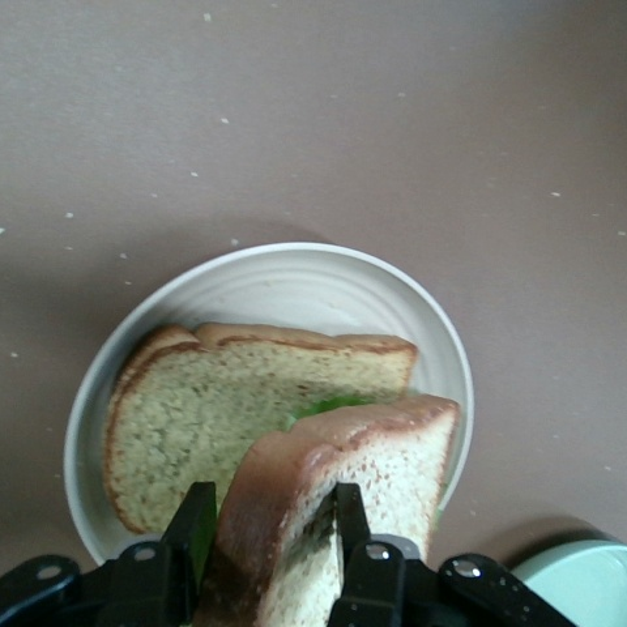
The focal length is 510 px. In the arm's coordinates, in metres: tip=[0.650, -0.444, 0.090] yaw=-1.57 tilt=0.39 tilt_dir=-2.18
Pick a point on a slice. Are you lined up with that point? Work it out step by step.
Slice: at (196, 395)
Going straight down, the gripper lands at: (275, 510)
Gap right in the picture ~ -0.016 m
Gap up in the picture ~ 0.009 m
Picture right, in the arm's axes = (cos(yaw), sin(yaw)) = (cos(-1.57), sin(-1.57)) = (0.001, -1.000)
Picture up, in the arm's axes = (-sin(yaw), cos(yaw)) = (1.000, 0.001)
Move = gap right * picture right + gap up * picture up = -0.016 * (0.001, -1.000) + 0.009 * (1.000, 0.001) = (0.009, 0.016) m
Goal = tip + move = (0.650, -0.444) + (0.009, 0.016) = (0.659, -0.428) m
Distance to move = sqrt(0.009**2 + 0.016**2) = 0.018 m
Lined up (within 0.02 m)? 0.018 < 0.02, so yes
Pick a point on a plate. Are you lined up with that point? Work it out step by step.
Plate: at (333, 290)
Going straight down, the gripper lands at: (275, 510)
Gap right in the picture ~ 0.057 m
Gap up in the picture ~ 0.046 m
Picture right, in the arm's axes = (cos(yaw), sin(yaw)) = (cos(-1.57), sin(-1.57)) = (0.001, -1.000)
Picture up, in the arm's axes = (-sin(yaw), cos(yaw)) = (1.000, 0.001)
Move = gap right * picture right + gap up * picture up = 0.057 * (0.001, -1.000) + 0.046 * (1.000, 0.001) = (0.046, -0.057) m
Goal = tip + move = (0.650, -0.444) + (0.046, -0.057) = (0.696, -0.501) m
Distance to move = sqrt(0.046**2 + (-0.057)**2) = 0.073 m
Lined up (within 0.02 m)? 0.073 >= 0.02, so no
